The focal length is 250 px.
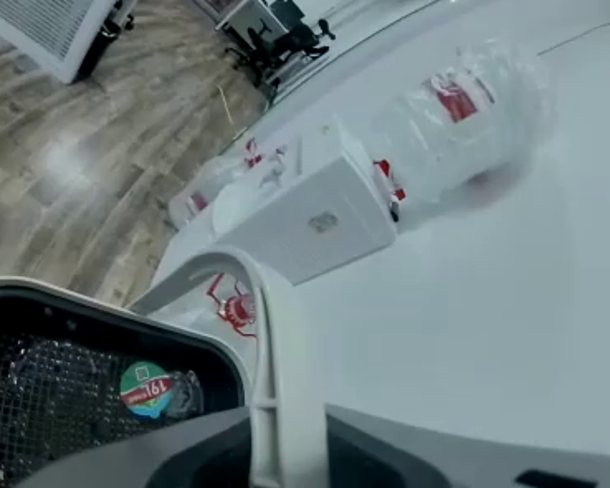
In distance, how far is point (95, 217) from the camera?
76.0cm

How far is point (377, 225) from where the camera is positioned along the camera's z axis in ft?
1.93

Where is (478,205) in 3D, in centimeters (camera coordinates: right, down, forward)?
(41.1, -9.9, 53.9)

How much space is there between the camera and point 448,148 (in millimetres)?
478

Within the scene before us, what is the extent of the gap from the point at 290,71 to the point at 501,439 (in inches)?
166.28

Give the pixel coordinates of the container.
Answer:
(40, 397)

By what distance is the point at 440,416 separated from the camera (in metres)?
0.34

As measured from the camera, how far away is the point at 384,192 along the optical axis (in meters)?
0.56

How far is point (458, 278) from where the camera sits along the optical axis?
47.5cm

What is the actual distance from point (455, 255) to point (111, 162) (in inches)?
50.51

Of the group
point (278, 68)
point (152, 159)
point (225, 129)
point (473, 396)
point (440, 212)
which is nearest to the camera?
point (473, 396)

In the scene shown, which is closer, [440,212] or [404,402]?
[404,402]

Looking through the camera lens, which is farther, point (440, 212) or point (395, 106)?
point (440, 212)

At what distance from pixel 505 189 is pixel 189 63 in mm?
2432

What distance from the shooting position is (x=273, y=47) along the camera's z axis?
2.65 m

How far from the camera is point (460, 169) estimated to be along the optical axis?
0.52 meters

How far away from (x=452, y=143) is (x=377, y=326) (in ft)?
1.37

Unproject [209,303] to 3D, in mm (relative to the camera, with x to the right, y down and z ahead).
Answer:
(-213, 129, 519)
